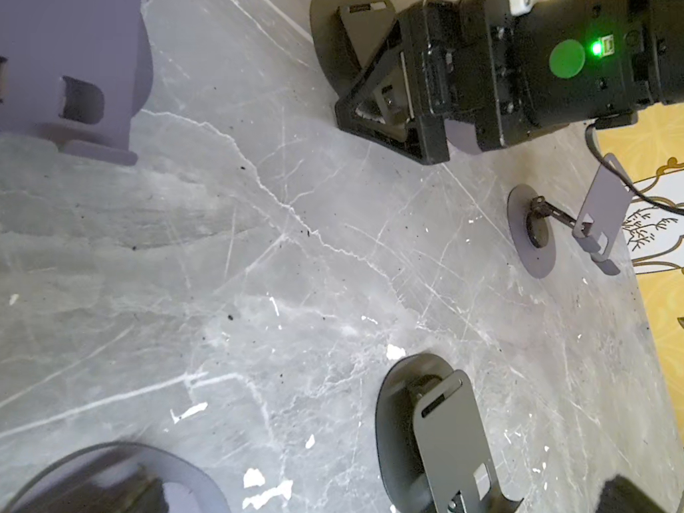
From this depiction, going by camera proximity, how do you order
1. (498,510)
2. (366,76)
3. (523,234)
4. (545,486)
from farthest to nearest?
(523,234) > (545,486) > (498,510) > (366,76)

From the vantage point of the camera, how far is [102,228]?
0.569ft

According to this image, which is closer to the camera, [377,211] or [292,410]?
[292,410]

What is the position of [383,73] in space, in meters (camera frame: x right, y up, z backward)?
(0.021, 0.083, -0.214)

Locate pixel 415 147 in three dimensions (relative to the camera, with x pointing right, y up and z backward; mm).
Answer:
(37, 50, -216)

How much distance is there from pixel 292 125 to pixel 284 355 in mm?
115

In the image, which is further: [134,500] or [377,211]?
[377,211]

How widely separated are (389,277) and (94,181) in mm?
159

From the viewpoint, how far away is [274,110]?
23.8 centimetres

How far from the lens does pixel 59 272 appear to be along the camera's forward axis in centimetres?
16.2

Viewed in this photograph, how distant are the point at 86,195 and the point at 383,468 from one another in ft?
0.594

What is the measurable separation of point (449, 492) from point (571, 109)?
0.618 ft

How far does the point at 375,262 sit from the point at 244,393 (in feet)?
0.347

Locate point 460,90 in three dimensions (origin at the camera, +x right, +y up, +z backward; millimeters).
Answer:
(53, 69, -193)

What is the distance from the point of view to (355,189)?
26.5 centimetres

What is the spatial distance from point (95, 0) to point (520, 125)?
0.172 metres

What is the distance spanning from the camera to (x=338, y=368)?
230mm

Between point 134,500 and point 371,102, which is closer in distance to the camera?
point 134,500

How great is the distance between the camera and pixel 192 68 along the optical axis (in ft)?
0.696

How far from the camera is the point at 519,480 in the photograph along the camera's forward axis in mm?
311

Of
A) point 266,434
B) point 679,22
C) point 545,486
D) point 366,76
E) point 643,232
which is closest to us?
point 679,22

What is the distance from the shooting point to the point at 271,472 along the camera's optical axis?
0.643ft

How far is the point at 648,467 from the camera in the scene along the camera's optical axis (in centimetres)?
47.1
